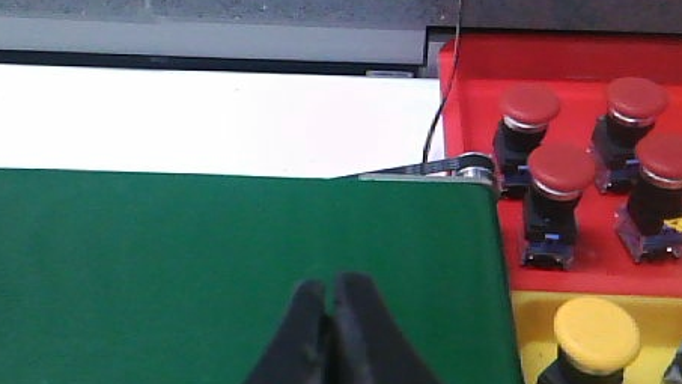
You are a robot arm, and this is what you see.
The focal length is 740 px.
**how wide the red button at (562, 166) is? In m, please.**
Around 0.035 metres, I'd say.

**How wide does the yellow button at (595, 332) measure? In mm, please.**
37 millimetres wide.

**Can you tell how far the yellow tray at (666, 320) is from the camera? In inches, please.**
It's about 16.0 inches away.

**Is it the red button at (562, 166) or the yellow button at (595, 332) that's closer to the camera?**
The yellow button is closer to the camera.

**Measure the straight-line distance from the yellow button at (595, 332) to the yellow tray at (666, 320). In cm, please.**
Close to 9.6 centimetres.

